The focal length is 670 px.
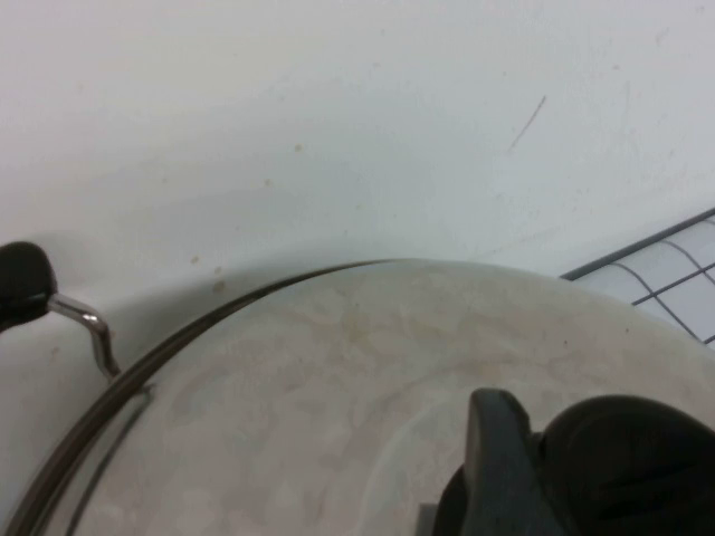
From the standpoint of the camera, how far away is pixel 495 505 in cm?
7.9

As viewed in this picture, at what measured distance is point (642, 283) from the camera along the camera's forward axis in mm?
571

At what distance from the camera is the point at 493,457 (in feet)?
0.293

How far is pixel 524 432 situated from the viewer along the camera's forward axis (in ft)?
0.317

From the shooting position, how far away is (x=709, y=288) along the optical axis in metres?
0.573

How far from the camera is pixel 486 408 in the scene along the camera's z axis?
0.105 metres

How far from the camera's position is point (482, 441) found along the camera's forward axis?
0.094 meters

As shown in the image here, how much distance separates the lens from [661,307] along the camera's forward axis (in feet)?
1.818
